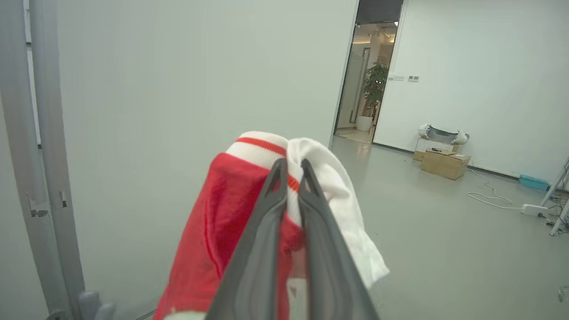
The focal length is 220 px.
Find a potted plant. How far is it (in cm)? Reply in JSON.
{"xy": [374, 83], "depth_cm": 423.4}
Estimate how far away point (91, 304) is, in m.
0.499
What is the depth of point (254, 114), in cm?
73.0
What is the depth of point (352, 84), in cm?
449.0
